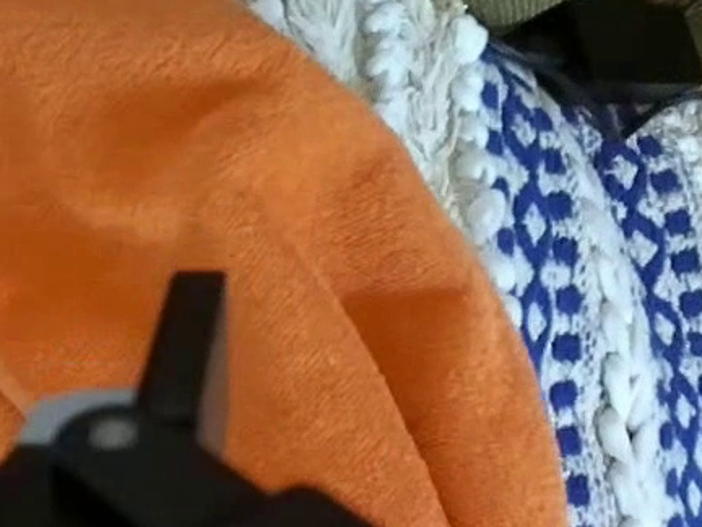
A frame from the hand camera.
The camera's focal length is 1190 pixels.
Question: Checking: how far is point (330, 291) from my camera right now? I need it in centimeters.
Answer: 35.4cm

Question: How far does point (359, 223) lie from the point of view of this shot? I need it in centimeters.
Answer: 38.5cm

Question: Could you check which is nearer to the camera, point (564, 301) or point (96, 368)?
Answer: point (96, 368)

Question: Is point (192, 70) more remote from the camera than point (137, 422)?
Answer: yep

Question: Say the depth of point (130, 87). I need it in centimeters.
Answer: 36.1cm

